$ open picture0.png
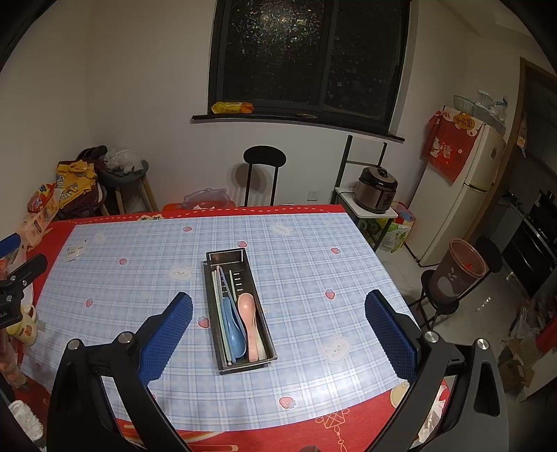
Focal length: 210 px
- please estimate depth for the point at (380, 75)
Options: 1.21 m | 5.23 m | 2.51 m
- 1.21 m
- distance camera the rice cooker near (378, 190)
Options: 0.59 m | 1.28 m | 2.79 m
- 1.28 m
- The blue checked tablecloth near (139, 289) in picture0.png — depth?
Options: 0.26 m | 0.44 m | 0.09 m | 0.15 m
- 0.44 m
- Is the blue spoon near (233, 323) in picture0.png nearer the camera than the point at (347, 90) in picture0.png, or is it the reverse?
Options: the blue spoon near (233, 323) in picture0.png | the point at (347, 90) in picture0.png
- the blue spoon near (233, 323) in picture0.png
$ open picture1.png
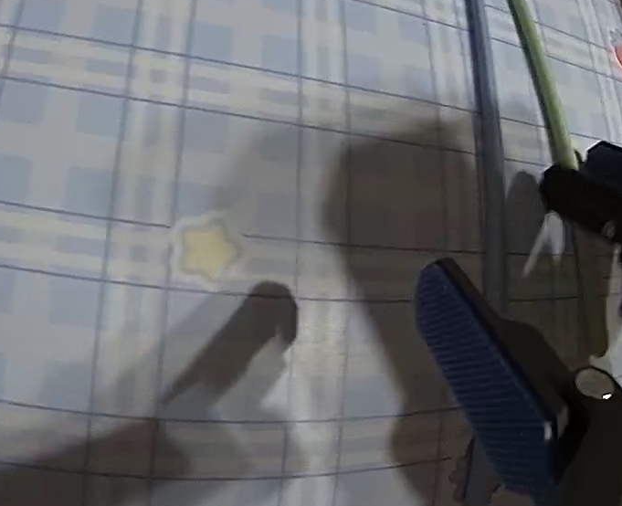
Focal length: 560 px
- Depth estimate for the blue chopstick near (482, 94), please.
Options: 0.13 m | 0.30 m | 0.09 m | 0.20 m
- 0.20 m
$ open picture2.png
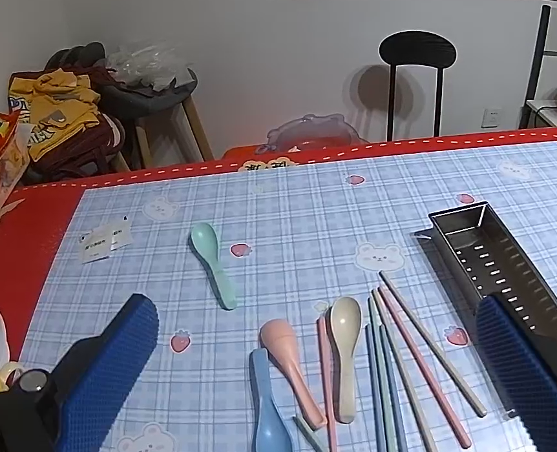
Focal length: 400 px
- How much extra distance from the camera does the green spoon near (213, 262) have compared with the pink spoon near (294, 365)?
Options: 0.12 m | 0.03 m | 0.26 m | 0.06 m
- 0.12 m
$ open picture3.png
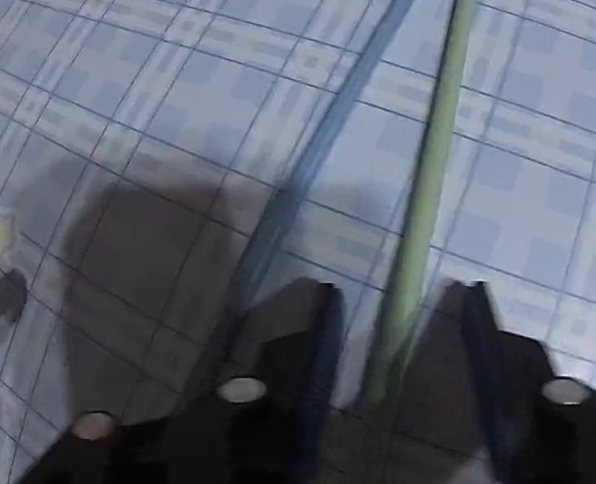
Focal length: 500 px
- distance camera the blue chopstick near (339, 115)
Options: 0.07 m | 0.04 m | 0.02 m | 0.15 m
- 0.15 m
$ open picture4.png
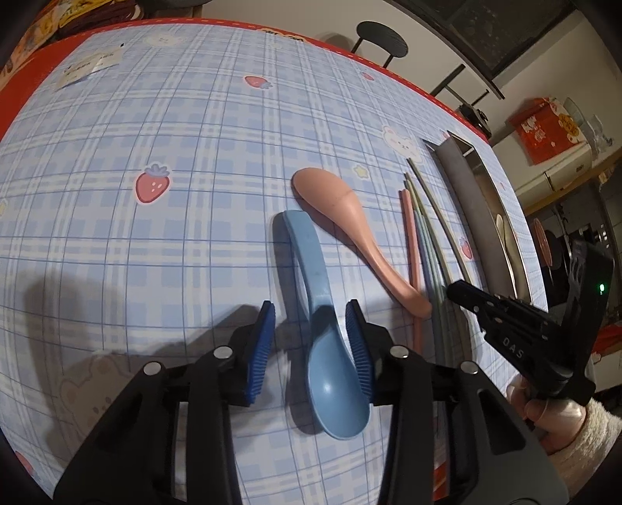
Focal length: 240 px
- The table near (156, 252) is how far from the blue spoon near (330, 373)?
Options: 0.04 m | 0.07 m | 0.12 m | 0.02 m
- 0.12 m
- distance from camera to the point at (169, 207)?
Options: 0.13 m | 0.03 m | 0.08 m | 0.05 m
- 0.13 m
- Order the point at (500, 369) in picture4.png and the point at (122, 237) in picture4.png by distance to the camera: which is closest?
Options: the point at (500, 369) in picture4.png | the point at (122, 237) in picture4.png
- the point at (122, 237) in picture4.png
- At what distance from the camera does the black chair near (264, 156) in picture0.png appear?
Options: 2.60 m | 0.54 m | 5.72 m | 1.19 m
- 1.19 m
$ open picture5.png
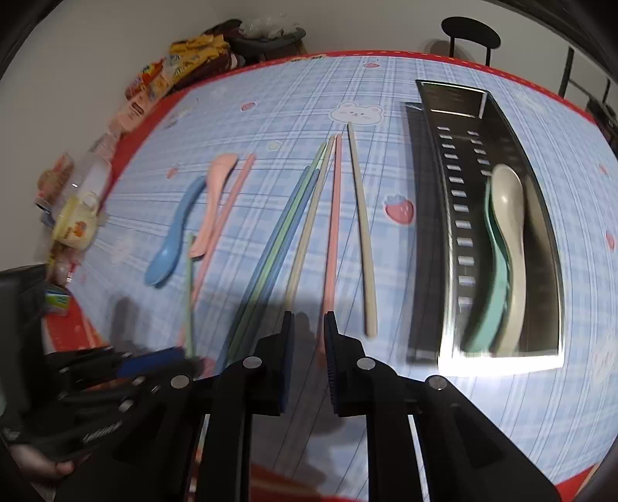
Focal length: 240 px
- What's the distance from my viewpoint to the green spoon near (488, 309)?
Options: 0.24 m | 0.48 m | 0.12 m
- 0.12 m
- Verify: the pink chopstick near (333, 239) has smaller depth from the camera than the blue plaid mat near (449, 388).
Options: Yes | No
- No
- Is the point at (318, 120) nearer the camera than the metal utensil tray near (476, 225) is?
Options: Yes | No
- No
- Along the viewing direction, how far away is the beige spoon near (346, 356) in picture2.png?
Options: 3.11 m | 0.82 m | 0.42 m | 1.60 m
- 0.42 m
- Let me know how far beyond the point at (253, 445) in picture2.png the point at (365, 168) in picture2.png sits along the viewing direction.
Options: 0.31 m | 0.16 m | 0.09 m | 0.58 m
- 0.31 m
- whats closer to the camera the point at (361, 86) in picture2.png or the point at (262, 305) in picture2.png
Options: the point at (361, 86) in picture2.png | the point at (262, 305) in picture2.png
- the point at (262, 305) in picture2.png
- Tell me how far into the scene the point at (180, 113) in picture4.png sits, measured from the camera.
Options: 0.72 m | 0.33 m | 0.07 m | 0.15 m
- 0.15 m
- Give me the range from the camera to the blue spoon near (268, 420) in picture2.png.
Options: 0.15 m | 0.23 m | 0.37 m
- 0.37 m
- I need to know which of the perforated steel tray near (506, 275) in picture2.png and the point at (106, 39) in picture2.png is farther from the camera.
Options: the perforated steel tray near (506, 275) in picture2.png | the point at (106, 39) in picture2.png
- the point at (106, 39) in picture2.png
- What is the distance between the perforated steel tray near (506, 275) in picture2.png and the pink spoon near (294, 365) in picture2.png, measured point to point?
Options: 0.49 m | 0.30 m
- 0.30 m
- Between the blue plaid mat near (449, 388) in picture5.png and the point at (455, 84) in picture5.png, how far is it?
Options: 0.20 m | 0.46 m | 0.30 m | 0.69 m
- 0.30 m
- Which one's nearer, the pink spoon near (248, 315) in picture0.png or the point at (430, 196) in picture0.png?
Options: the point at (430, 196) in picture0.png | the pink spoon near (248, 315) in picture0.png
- the pink spoon near (248, 315) in picture0.png
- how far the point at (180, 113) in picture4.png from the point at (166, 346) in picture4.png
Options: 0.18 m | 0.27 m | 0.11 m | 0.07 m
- 0.18 m
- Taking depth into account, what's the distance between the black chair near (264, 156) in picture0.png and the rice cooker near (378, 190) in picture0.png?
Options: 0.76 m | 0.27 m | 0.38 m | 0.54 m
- 0.76 m
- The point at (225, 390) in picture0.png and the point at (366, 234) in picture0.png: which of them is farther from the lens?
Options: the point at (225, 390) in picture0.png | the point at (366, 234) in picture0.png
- the point at (366, 234) in picture0.png
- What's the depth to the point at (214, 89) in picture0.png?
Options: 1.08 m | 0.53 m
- 1.08 m
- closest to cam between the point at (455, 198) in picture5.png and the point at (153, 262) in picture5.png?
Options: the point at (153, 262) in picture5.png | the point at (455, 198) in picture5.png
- the point at (455, 198) in picture5.png
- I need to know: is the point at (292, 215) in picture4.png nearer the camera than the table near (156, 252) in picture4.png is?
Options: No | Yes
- No
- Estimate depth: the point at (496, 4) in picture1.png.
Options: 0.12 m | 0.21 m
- 0.21 m
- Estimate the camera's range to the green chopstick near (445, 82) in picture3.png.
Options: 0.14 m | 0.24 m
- 0.14 m
